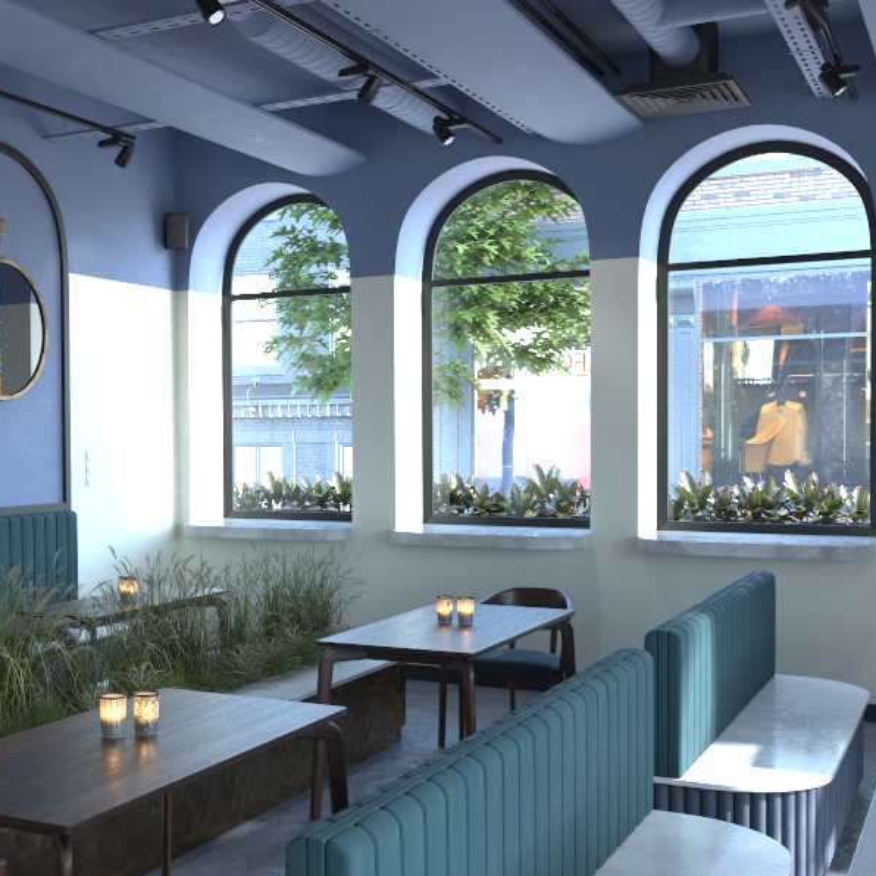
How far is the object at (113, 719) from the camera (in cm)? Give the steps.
Edges: (113, 692), (113, 739)
Actual size ~ 13.6 cm
Size in pixels = 739 - 692 = 47 px
Focal length ~ 1300 px
Depth = focal length * actual size / size in pixels = 1300 * 13.6 / 47 = 376.2 cm
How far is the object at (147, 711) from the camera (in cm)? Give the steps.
Edges: (145, 691), (148, 737)
Actual size ~ 13.5 cm
Size in pixels = sqrt((148 - 145)**2 + (737 - 691)**2) = 46 px
Depth = focal length * actual size / size in pixels = 1300 * 13.5 / 46 = 381.5 cm
